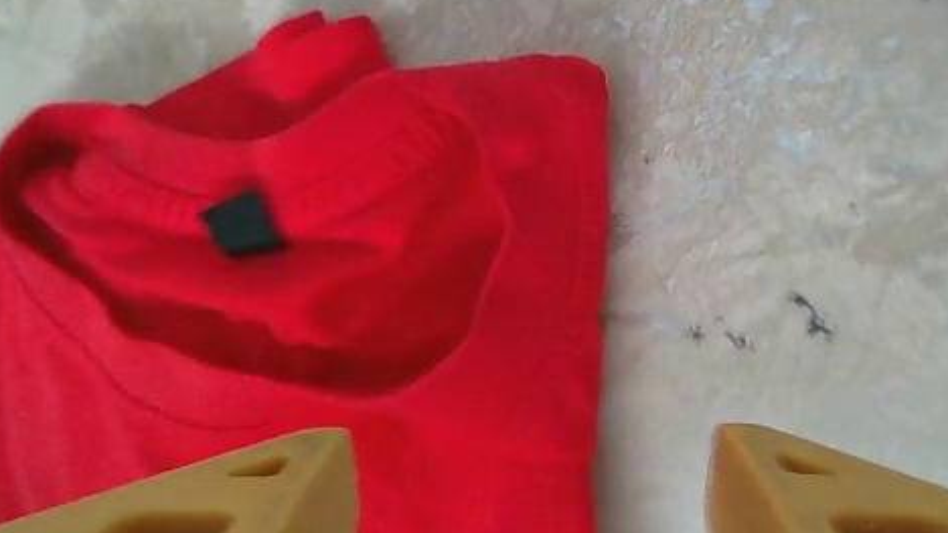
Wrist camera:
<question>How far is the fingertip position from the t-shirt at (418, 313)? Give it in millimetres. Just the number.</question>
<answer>101</answer>
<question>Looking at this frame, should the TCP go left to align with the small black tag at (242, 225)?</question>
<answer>Yes</answer>
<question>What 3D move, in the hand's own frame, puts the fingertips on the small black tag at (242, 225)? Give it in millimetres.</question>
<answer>left: 72, down: 26 and forward: 98</answer>
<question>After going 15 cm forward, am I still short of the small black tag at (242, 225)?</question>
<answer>No</answer>
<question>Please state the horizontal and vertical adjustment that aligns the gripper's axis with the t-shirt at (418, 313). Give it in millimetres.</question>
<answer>left: 28 and down: 43</answer>
